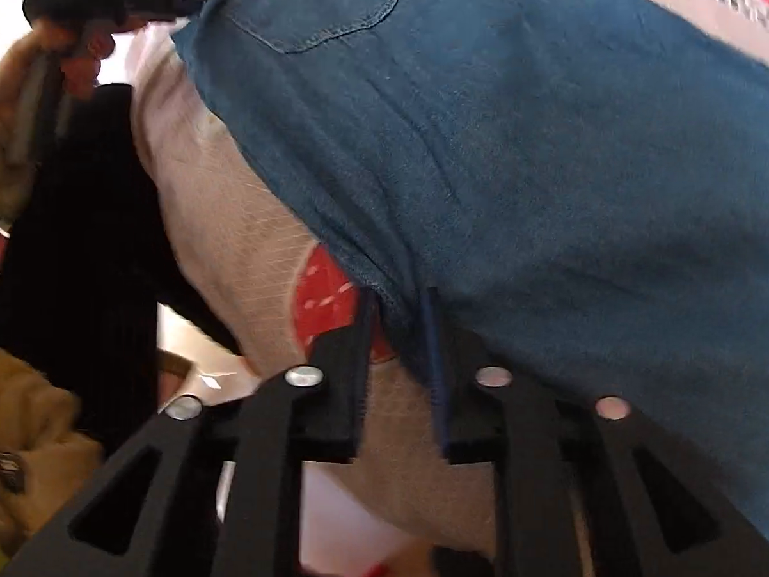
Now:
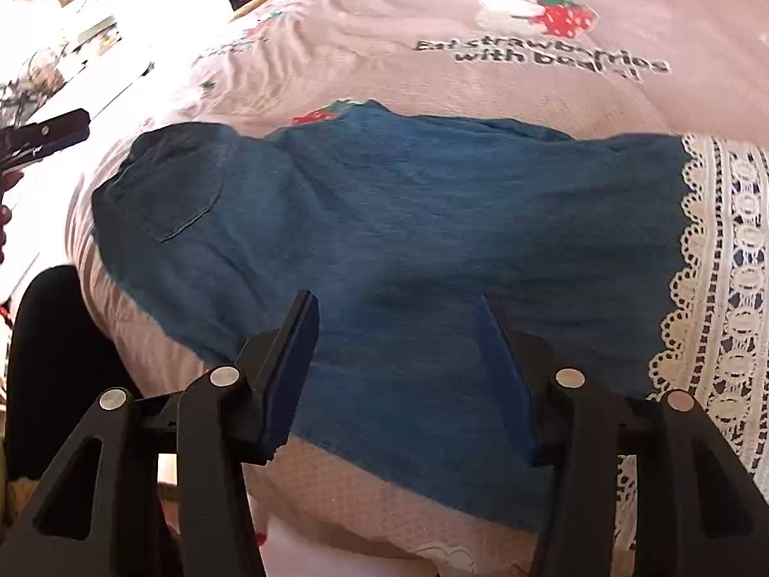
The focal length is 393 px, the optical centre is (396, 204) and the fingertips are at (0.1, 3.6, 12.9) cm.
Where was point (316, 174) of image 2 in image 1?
[549, 32]
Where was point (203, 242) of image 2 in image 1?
[356, 69]
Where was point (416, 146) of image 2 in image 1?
[678, 52]
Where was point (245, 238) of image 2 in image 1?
[433, 80]
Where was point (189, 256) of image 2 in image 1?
[329, 85]
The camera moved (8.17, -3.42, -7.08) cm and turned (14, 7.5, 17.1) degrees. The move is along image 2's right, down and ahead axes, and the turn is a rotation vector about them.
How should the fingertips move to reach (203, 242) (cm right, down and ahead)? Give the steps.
In image 1: (356, 69)
Lens distortion: too large to triangulate
Depth by eye ≈ 24.7 cm
Right of the camera ≈ -13.4 cm
Down from the camera ≈ 2.6 cm
From the fingertips = (right, down, depth) − fingertips = (-13.4, 2.6, 24.7) − (0.1, 3.6, 12.9) = (-13.5, -1.0, 11.8) cm
Between the fingers? no
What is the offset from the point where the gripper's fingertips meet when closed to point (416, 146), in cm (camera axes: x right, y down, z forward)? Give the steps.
In image 1: (678, 52)
Lens distortion: too large to triangulate
Depth by eye ≈ 24.6 cm
Right of the camera = (x − centre x) × depth ÷ focal length = (416 − 396) × 24.6 ÷ 393 = 1.3 cm
Down from the camera = (y − centre y) × depth ÷ focal length = (146 − 204) × 24.6 ÷ 393 = -3.6 cm
From the fingertips = (right, down, depth) − fingertips = (1.3, -3.6, 24.6) − (0.1, 3.6, 12.9) = (1.2, -7.2, 11.7) cm
Between the fingers? no
